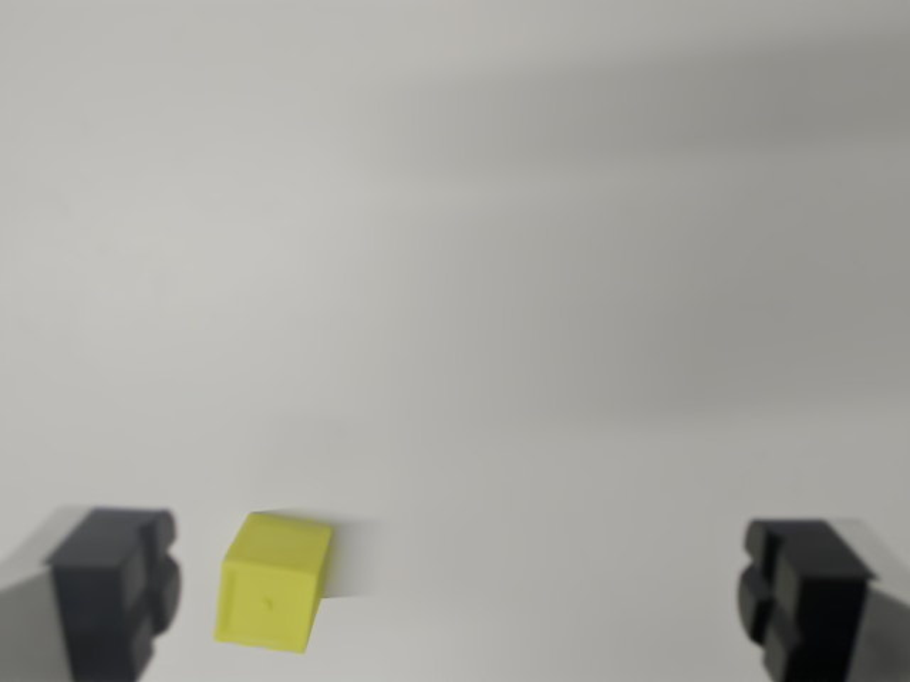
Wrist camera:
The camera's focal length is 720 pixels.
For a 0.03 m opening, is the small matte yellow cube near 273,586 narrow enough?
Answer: no
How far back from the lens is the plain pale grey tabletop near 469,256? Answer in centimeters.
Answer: Close to 42.0 cm.
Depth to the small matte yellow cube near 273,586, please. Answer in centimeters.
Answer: I'd estimate 41.1 cm.
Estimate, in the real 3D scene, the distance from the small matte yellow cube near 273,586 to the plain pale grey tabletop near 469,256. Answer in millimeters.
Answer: Around 219 mm, point to point.
